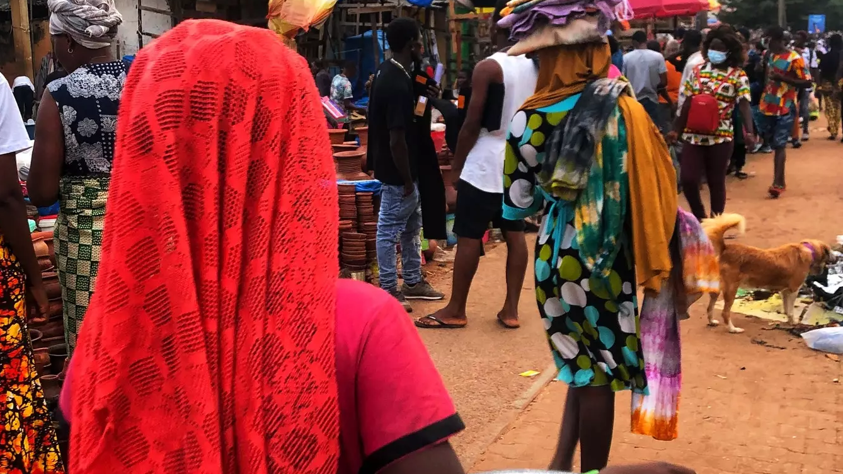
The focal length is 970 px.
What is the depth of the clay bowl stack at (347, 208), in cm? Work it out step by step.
Edges: (346, 182), (348, 228)
Real size ~ 37.5 cm
Size in pixels = sqrt((348 - 346)**2 + (228 - 182)**2) = 46 px
Depth = focal length * real size / size in pixels = 970 * 37.5 / 46 = 790.8 cm
